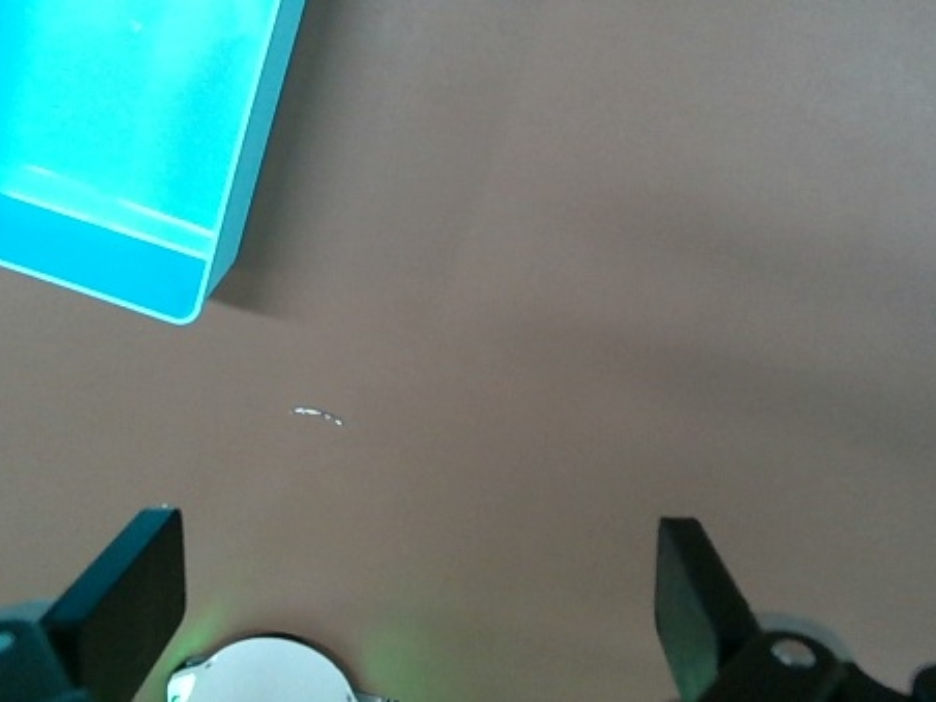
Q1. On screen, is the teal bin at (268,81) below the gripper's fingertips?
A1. No.

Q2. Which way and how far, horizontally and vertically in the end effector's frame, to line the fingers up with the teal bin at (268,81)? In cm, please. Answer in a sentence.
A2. Move 12.4 cm left and 14.5 cm up.

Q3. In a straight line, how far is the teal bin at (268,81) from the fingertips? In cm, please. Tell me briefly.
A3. Estimated at 41.8 cm.

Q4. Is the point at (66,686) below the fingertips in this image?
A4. Yes.

